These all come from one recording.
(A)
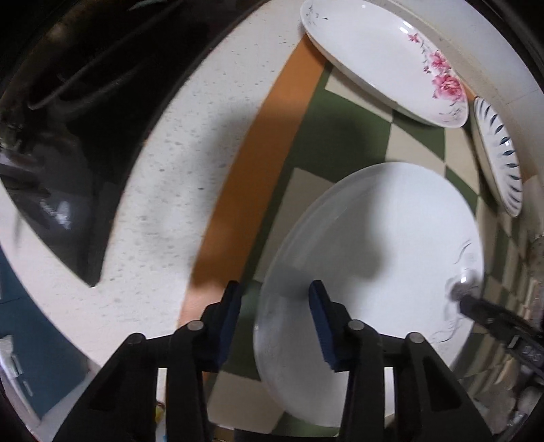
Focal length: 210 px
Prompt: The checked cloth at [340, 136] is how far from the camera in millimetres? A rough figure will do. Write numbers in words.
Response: One hundred fifty-one millimetres.

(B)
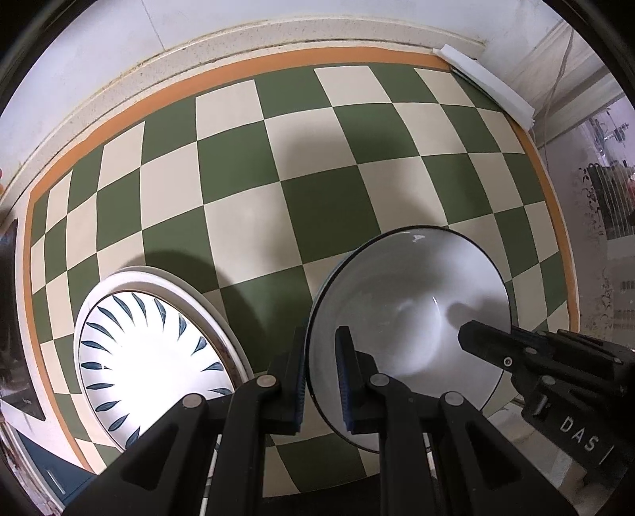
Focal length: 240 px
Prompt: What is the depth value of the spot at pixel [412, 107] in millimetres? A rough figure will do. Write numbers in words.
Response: Two hundred fifty-nine millimetres.

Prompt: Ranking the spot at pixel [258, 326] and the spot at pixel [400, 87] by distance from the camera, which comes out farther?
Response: The spot at pixel [400, 87].

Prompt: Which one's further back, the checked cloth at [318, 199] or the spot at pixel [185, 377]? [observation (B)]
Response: The checked cloth at [318, 199].

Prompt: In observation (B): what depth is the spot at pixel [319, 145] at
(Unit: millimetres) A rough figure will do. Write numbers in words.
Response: Two hundred forty-two millimetres.

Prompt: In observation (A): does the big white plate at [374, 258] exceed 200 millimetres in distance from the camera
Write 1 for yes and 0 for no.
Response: 0

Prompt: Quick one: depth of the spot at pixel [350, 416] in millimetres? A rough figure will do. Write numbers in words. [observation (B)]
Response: Sixty-seven millimetres.

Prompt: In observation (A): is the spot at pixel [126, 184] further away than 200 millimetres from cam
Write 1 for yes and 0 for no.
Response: 0

